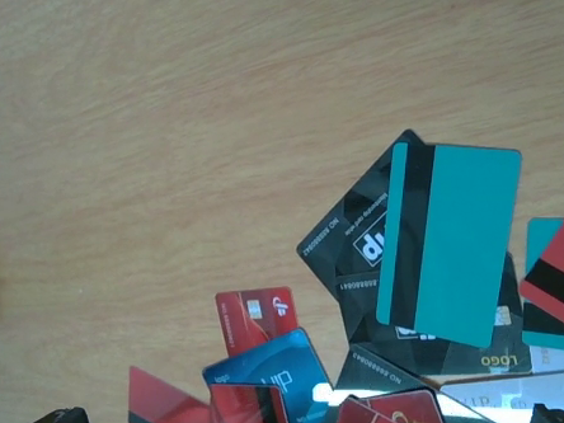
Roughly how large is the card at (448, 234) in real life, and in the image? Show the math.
Real size ~ 8.5 cm
Edges: (438, 336), (458, 146)
Apparent size = sqrt((458 - 438)**2 + (336 - 146)**2) = 191 px
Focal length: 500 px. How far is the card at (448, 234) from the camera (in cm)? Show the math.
Depth = focal length * real size / apparent size = 500 * 8.5 / 191 = 22.3 cm
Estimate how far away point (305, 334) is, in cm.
26.8
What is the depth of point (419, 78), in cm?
21.2
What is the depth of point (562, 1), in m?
0.18
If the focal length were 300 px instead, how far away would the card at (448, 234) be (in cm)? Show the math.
Depth = focal length * real size / apparent size = 300 * 8.5 / 191 = 13.4 cm
